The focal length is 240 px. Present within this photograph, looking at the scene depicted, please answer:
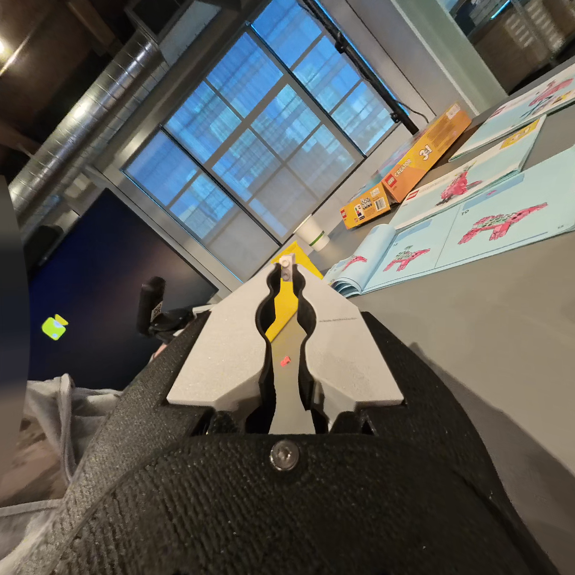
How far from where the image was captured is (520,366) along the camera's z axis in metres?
0.121

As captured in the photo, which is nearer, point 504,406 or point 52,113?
point 504,406

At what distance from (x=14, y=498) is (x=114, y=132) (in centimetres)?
308.7

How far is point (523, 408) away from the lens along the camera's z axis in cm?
10.8

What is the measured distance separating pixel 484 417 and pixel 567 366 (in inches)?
1.61

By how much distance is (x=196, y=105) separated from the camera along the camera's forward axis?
289.6 cm

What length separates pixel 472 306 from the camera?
0.170 meters

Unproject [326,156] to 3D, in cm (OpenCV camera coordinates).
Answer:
(49.4, -167.3, 307.4)

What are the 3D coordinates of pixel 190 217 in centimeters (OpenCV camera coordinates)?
(-123.9, -89.4, 308.5)

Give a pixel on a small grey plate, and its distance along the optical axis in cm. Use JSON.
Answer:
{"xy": [286, 267], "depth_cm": 14.0}

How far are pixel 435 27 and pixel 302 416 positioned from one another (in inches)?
153.69

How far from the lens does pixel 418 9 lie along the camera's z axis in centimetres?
245.3

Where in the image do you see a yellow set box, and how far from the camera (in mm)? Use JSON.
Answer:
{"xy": [404, 180], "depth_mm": 488}

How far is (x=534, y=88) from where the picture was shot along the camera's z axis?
38.9 cm

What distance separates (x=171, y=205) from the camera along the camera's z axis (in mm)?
3047

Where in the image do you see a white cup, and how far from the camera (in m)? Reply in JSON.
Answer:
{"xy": [314, 236], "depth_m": 0.808}

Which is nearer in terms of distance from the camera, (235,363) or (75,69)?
(235,363)

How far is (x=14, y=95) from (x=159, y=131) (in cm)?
118.0

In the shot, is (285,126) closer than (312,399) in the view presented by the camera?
No

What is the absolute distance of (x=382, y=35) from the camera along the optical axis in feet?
8.874
